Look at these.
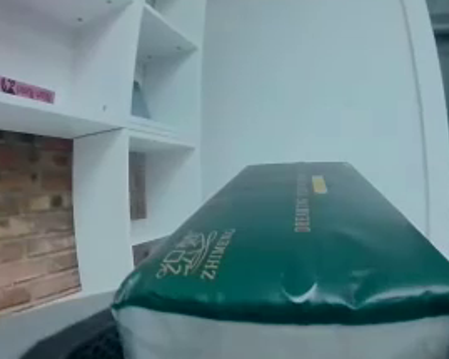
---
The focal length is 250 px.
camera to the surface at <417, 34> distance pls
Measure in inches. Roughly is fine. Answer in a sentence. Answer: Along the camera's viewing axis, the surface at <417, 34> is 28 inches out.
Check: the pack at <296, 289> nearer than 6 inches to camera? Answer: yes
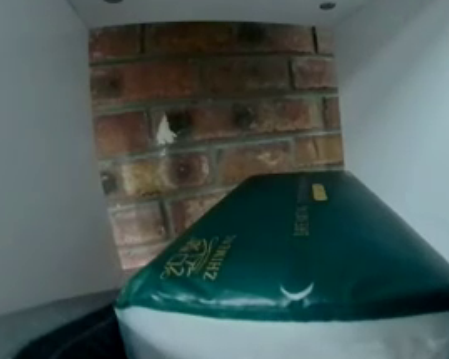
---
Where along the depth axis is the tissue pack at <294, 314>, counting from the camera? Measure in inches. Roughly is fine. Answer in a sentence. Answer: The tissue pack at <294, 314> sits 2 inches from the camera.
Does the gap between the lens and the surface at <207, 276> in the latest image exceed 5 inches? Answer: no
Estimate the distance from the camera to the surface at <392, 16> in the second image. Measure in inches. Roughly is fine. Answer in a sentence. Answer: The surface at <392, 16> in the second image has a depth from the camera of 6 inches.
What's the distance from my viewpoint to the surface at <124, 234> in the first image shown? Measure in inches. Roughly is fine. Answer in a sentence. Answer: The z-distance from the camera to the surface at <124, 234> in the first image shown is 22 inches.
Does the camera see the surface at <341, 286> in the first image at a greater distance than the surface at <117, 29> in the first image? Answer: no
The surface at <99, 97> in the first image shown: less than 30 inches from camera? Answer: yes
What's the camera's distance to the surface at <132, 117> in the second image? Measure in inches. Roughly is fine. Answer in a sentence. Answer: The surface at <132, 117> in the second image lies at roughly 12 inches from the camera.
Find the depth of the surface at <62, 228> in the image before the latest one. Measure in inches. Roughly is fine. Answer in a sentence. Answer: Measured from the camera, the surface at <62, 228> in the image before the latest one is 29 inches away.
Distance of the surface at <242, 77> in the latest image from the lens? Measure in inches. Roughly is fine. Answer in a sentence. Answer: The surface at <242, 77> in the latest image is at a depth of 13 inches.
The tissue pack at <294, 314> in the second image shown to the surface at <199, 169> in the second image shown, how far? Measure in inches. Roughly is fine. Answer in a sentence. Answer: Taking depth into account, the tissue pack at <294, 314> in the second image shown and the surface at <199, 169> in the second image shown are 11 inches apart.
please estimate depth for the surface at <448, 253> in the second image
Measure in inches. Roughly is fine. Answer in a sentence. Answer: Judging by eye, the surface at <448, 253> in the second image is 6 inches from the camera.
